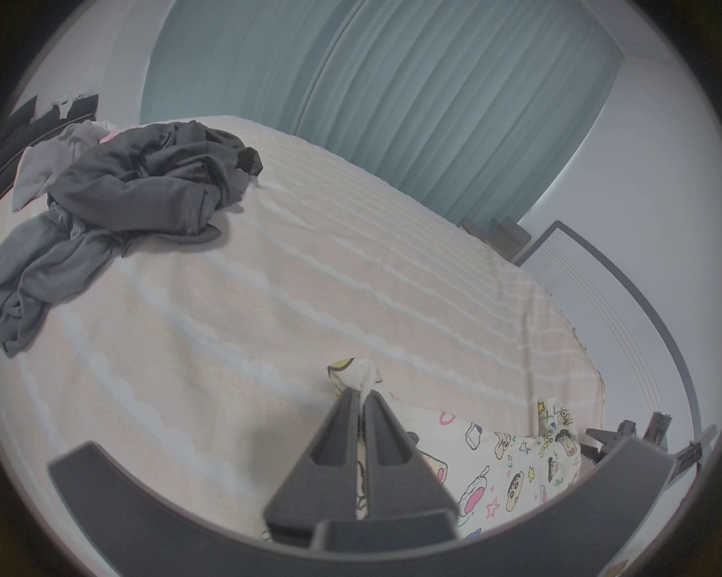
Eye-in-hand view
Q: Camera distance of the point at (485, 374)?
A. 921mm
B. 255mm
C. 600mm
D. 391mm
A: B
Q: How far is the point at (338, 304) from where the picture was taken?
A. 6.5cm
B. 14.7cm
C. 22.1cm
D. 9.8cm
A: C
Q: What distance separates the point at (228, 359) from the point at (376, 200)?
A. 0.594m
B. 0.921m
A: A
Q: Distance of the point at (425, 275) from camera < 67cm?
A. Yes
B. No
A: A
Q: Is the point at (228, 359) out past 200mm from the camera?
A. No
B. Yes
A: A
